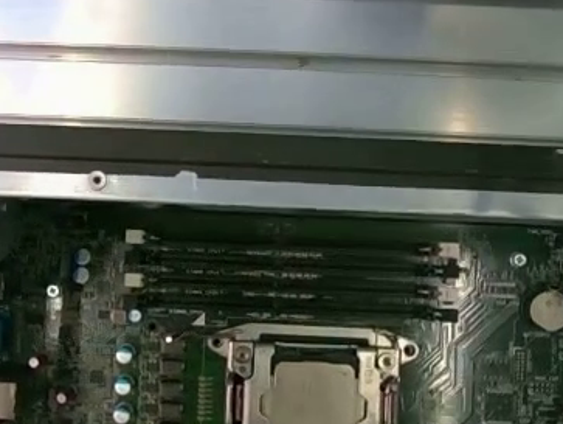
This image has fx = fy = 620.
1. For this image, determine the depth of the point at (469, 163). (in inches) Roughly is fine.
It's about 6 in away.
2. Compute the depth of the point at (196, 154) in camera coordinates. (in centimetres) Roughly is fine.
The depth is 15 cm.
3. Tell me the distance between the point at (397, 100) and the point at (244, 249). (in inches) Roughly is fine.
I get 5 in.
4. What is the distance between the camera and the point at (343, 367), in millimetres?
Close to 296 mm.
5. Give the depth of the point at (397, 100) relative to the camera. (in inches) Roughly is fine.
Around 14 in.
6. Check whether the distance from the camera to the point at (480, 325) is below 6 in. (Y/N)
N
